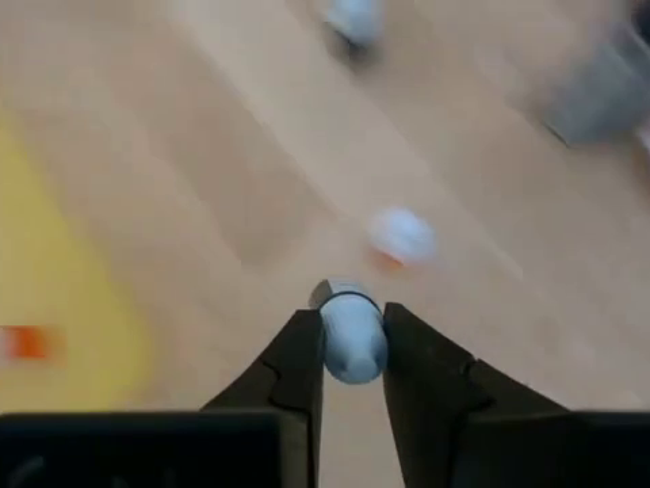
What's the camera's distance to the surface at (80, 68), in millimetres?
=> 228 millimetres
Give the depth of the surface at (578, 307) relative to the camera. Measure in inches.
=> 7.2 inches
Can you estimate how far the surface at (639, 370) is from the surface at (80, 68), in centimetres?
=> 29.9 centimetres
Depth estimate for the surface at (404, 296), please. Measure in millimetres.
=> 190 millimetres
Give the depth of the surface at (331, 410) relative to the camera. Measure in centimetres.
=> 18.5 centimetres
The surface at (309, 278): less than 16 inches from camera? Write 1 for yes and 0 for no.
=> 1
